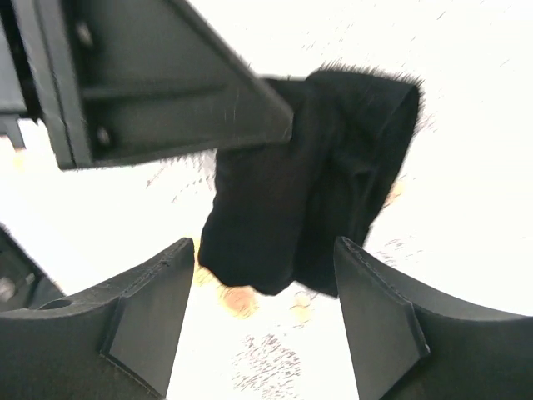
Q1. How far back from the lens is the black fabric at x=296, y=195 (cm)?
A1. 14.8

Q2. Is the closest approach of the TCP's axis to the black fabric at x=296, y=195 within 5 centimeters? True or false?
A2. True

